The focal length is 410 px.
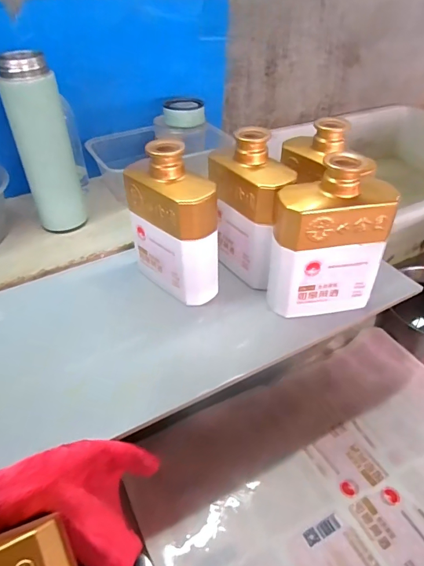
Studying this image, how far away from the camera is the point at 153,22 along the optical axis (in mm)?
590

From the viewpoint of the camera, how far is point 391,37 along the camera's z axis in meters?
0.861

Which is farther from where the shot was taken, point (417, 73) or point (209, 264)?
point (417, 73)

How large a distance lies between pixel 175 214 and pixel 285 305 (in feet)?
0.489

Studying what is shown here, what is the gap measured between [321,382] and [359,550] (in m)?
0.185

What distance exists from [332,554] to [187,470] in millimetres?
158

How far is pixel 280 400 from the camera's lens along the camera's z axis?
1.625 ft

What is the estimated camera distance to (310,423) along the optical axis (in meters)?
0.477

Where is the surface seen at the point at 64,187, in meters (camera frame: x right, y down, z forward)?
(-0.194, -0.125, 0.531)

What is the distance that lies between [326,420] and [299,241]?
0.231 metres

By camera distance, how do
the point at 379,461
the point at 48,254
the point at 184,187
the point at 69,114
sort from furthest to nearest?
the point at 69,114 → the point at 48,254 → the point at 379,461 → the point at 184,187

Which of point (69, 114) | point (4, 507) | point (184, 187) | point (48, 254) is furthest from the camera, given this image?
point (69, 114)

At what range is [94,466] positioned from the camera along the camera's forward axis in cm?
33.1

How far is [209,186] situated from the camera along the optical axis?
40.0 cm

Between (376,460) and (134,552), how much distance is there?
26.7 cm

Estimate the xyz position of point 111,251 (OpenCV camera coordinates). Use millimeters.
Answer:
(-131, -41, 530)

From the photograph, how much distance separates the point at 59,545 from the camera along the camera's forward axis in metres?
0.265

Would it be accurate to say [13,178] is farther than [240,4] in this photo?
No

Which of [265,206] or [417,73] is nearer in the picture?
[265,206]

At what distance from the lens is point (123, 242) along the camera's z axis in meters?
0.536

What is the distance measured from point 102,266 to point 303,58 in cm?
55.4

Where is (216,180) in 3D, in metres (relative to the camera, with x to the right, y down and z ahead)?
(0.005, -0.112, 0.442)

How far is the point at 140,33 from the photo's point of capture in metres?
0.591
